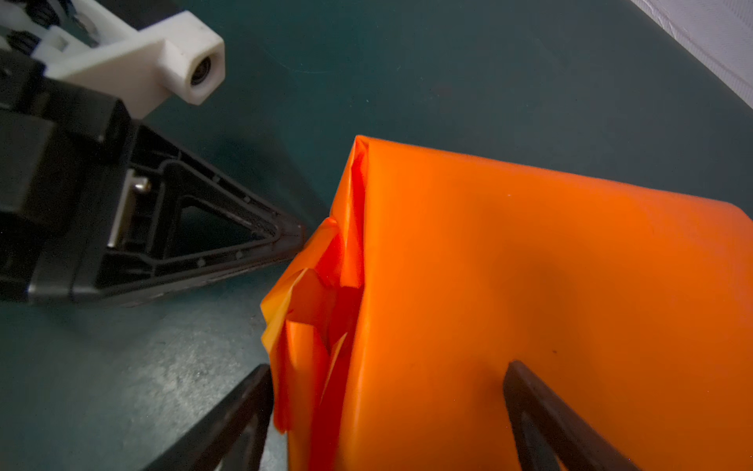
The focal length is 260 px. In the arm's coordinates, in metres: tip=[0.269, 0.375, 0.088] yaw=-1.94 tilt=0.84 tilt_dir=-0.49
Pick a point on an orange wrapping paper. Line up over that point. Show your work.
Orange wrapping paper: pixel (530, 265)
Where the gripper would land: (380, 382)
Offset right in the picture: about 0.072 m
Offset up in the picture: about 0.045 m
Picture right, in the arm's axes = (cos(yaw), sin(yaw)) = (cos(-1.94), sin(-1.94)) = (-0.361, -0.933)
Picture up, in the arm's axes = (-sin(yaw), cos(yaw)) = (0.933, -0.361)
Move = offset right * picture right + offset up * picture up = 0.072 * (-0.361, -0.933) + 0.045 * (0.933, -0.361) = (0.016, -0.083) m
Goal = tip + move = (0.269, 0.375) + (0.016, -0.083) = (0.285, 0.292) m
Length of the move = sqrt(0.016^2 + (-0.083)^2) = 0.085 m
Already lined up (within 0.02 m)? 0.085 >= 0.02, so no
